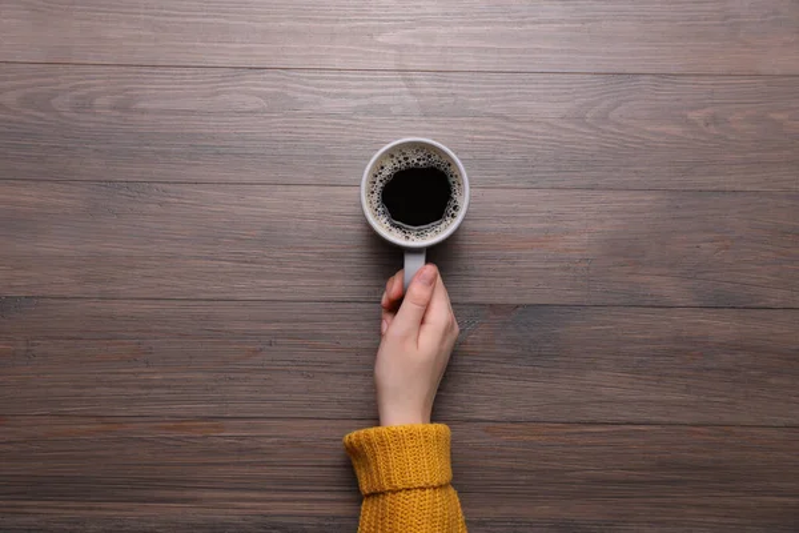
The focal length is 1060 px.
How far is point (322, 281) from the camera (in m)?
0.844
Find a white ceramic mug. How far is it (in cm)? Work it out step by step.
Position in the image: (394, 235)
Opposite edges: (406, 287), (416, 137)
Size in the image = √((416 - 406)² + (287 - 137)²) = 150 px
Physical size ≈ 11.3 cm
Distance from the camera = focal length × physical size / size in the image = 1060 × 11.3 / 150 = 79.9 cm
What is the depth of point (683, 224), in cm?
84.7
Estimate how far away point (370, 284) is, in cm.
84.5
